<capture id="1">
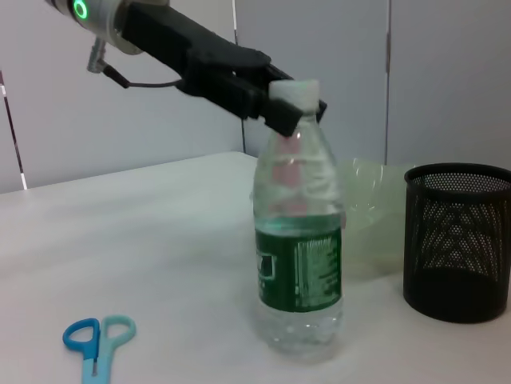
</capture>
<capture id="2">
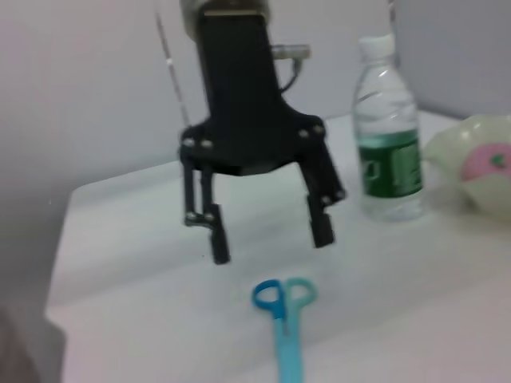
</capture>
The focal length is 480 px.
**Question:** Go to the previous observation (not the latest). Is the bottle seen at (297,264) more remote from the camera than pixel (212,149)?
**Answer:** No.

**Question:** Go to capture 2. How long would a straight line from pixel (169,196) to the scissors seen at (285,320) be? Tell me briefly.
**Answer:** Looks like 35.8 centimetres.

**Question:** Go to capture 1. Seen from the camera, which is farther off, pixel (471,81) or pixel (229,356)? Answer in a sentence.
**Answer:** Pixel (471,81) sits farther back.

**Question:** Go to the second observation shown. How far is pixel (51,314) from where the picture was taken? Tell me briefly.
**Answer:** Roughly 44.5 centimetres from the viewpoint.

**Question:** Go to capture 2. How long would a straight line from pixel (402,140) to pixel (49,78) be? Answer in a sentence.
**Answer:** It's about 55.9 centimetres.

